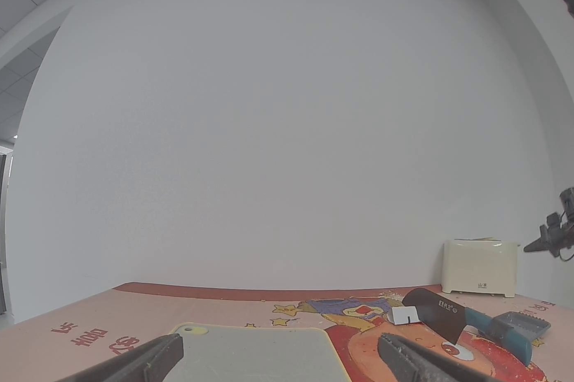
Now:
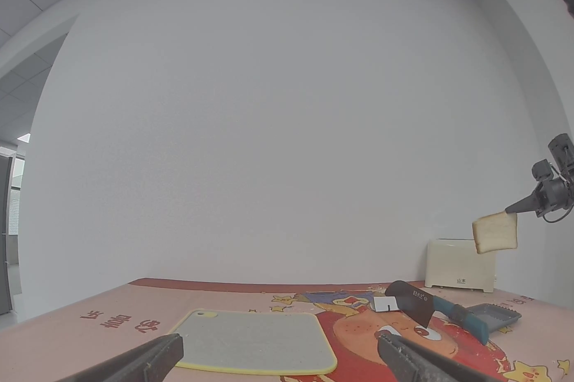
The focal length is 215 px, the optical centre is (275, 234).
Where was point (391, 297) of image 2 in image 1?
[411, 307]
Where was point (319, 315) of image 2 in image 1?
[329, 331]
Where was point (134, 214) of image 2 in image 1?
[121, 212]
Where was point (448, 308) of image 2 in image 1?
[485, 322]
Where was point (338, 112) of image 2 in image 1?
[345, 101]
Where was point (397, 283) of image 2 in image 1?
[418, 291]
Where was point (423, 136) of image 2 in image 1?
[436, 129]
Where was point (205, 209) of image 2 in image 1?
[198, 207]
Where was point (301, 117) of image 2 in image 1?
[305, 105]
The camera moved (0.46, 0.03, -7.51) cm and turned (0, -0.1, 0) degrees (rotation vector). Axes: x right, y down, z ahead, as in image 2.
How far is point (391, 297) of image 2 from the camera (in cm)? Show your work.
Same point in image 1: (411, 307)
Lens distortion: too large to triangulate
Depth ≈ 44.4 cm
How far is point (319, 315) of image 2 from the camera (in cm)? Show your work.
Same point in image 1: (329, 331)
Lens distortion: too large to triangulate
Depth ≈ 42.9 cm
